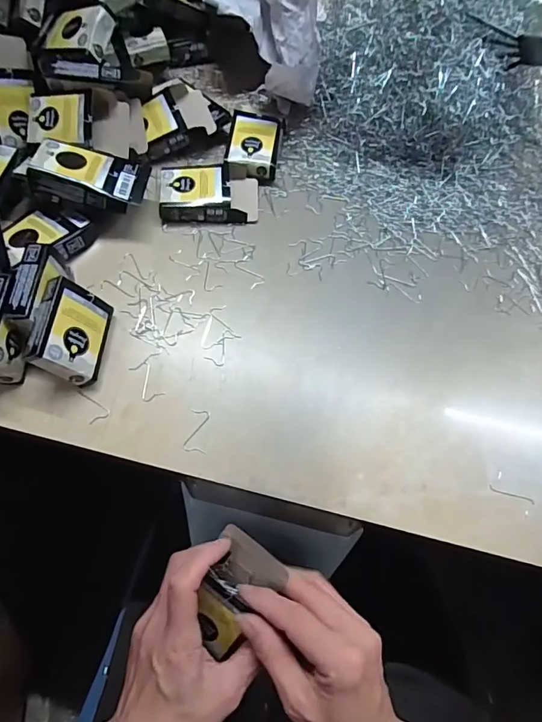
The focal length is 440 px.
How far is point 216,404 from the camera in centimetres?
37.3

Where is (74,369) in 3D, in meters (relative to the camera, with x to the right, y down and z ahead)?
(-0.155, 0.007, 0.350)

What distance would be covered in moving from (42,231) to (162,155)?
6.09 inches

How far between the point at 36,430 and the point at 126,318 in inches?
4.73

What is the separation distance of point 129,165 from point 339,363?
27.8 centimetres

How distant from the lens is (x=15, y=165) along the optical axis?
422 mm

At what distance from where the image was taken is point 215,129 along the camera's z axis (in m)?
0.474

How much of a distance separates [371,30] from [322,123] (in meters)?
0.097

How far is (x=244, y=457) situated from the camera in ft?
1.174

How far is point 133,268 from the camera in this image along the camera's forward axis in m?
0.426

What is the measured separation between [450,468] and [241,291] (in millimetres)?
243

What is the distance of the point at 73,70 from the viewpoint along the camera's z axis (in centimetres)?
42.1

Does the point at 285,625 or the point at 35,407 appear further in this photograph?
the point at 35,407

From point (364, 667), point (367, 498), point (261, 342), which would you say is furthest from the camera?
point (261, 342)

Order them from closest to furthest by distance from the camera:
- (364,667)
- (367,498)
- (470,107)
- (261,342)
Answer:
(364,667)
(367,498)
(261,342)
(470,107)

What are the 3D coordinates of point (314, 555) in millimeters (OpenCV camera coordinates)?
(35, 158, 357)

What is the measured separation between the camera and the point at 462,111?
44.0 centimetres

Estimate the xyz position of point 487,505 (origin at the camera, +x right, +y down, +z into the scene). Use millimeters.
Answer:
(173, 116, 352)

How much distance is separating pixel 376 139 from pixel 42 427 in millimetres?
443

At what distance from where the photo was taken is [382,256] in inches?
17.62

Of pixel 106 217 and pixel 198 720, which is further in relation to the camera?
pixel 106 217

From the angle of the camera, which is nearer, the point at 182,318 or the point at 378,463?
the point at 378,463

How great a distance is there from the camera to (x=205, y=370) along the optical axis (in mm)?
385
